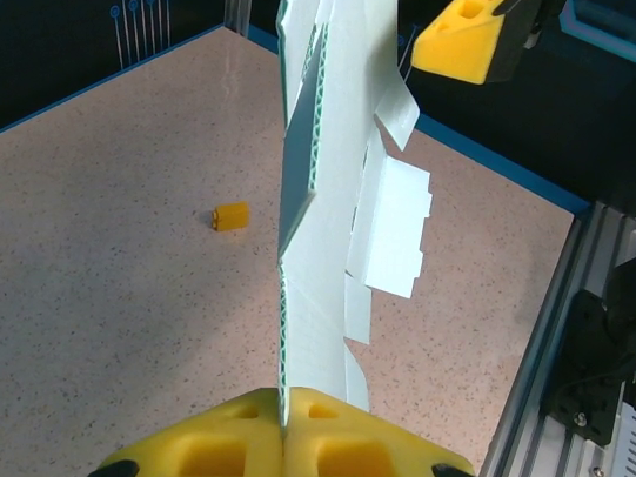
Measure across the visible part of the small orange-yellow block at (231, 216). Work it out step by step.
True size ≈ 4.5 cm
Opposite edges: (212, 220), (249, 213)
Apparent size = sqrt((249 - 212)^2 + (220 - 213)^2) = 38 px
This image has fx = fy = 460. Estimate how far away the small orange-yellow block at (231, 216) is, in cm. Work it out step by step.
Distance from the camera = focal length * true size / apparent size = 460 * 4.5 / 38 = 54.5 cm
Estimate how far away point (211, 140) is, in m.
0.672
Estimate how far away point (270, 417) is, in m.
0.076
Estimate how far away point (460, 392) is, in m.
0.482
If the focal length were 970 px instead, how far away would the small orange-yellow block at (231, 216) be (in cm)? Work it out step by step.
Distance from the camera = focal length * true size / apparent size = 970 * 4.5 / 38 = 114.9 cm
